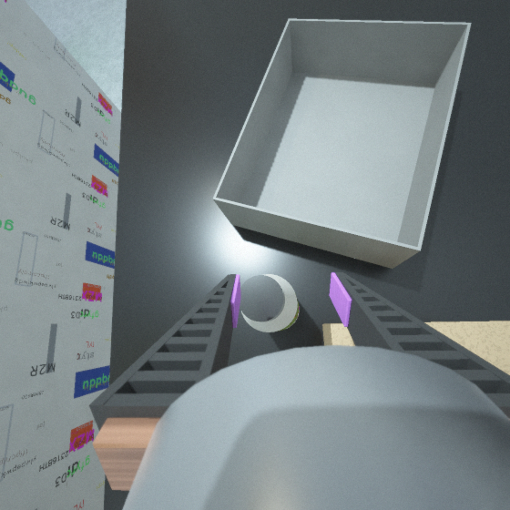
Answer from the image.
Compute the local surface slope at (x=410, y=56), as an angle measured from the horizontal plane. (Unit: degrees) 90°
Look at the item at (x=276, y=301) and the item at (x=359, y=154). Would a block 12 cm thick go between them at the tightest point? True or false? false
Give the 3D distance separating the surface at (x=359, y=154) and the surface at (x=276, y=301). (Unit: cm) 23 cm
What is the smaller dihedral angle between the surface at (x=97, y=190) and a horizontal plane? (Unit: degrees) 90°
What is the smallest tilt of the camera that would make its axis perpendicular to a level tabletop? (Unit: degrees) 19°
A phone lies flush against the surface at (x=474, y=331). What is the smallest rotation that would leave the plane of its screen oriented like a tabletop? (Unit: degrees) 0°
